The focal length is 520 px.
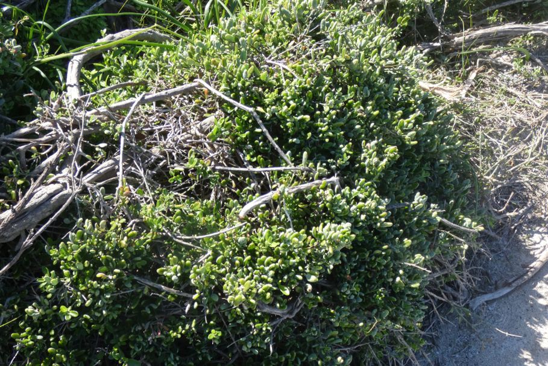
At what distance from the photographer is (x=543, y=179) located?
3.41m

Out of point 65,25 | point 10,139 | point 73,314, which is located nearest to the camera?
point 73,314

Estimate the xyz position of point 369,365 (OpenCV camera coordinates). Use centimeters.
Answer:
(47, 89, 255)

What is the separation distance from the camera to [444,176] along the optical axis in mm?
2791

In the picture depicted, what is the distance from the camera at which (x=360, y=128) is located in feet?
8.01

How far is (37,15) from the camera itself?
319 centimetres

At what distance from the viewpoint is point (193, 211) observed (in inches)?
89.7

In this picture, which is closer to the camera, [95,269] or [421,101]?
[95,269]

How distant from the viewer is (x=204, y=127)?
2531mm

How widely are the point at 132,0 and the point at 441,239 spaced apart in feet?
7.82

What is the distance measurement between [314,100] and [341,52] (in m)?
0.27

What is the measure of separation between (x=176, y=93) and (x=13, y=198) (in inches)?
33.9

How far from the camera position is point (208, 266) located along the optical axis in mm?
2043

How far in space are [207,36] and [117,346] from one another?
168cm

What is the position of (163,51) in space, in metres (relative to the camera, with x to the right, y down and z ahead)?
(-0.63, -0.75, 2.96)

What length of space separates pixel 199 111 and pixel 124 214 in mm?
679

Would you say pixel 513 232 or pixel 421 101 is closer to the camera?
pixel 421 101

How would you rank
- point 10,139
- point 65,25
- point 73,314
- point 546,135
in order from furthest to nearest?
1. point 546,135
2. point 65,25
3. point 10,139
4. point 73,314

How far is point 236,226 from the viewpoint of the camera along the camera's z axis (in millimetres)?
2066

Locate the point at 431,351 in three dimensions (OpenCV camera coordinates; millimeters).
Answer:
(880, 935, 2889)

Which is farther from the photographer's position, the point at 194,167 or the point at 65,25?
the point at 65,25

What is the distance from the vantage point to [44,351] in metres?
2.13

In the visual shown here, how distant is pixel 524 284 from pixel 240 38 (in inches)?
87.1
